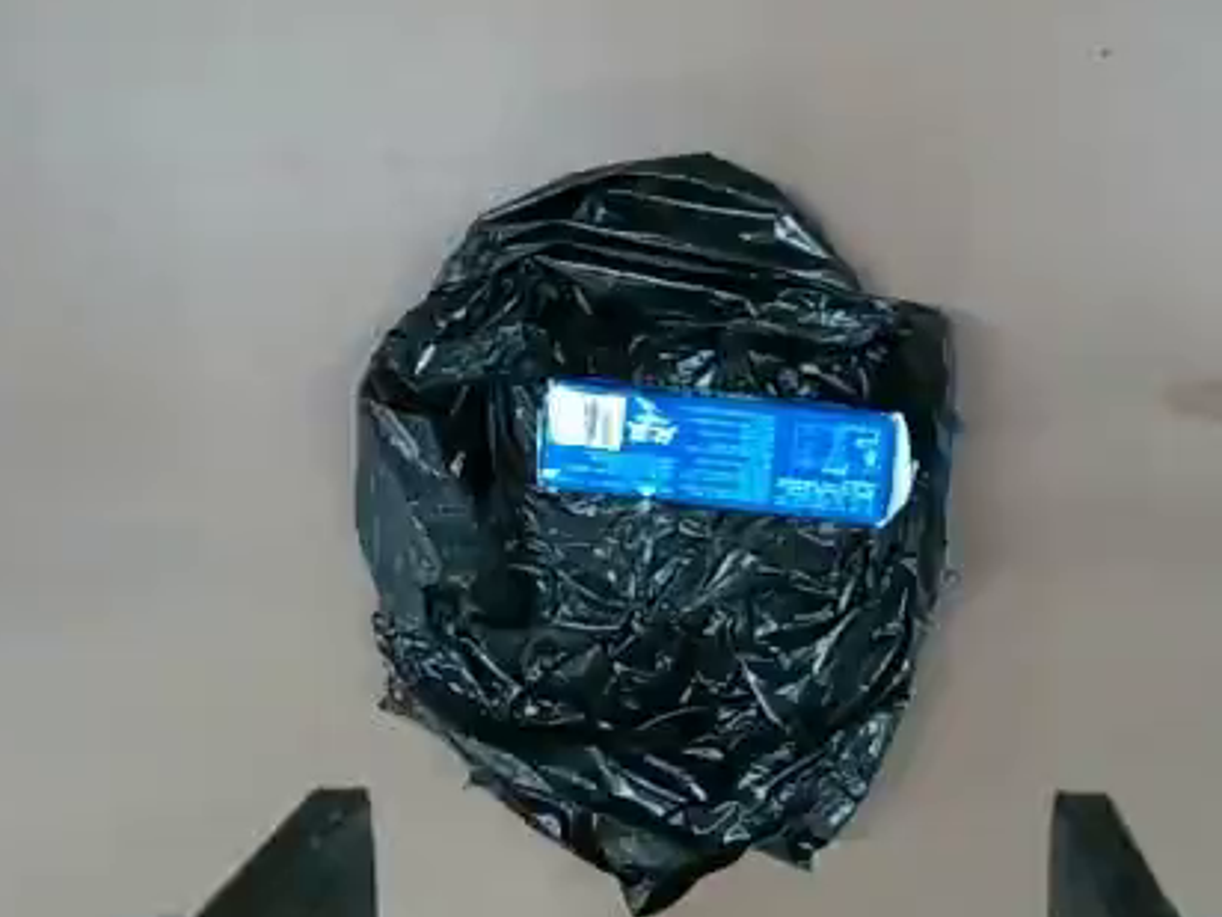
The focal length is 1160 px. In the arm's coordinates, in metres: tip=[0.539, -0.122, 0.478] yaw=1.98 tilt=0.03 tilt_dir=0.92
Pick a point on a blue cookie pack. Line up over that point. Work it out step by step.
Blue cookie pack: pixel (725, 452)
Where the gripper would land: (764, 409)
Offset right in the image ~ -0.020 m
Offset up in the image ~ -0.021 m
Image right, in the arm's axes = (cos(yaw), sin(yaw)) = (cos(1.98), sin(1.98)) = (-0.398, 0.917)
Image up, in the arm's axes = (-sin(yaw), cos(yaw)) = (-0.917, -0.398)
Move = offset right * image right + offset up * image up = -0.020 * (-0.398, 0.917) + (-0.021) * (-0.917, -0.398) = (0.027, -0.010) m
Target = tip + move = (0.539, -0.122) + (0.027, -0.010) = (0.566, -0.132) m
Length of the move = sqrt(0.027**2 + (-0.010)**2) = 0.029 m
Lined up before moving (within 0.02 m)? 0.029 >= 0.02, so no
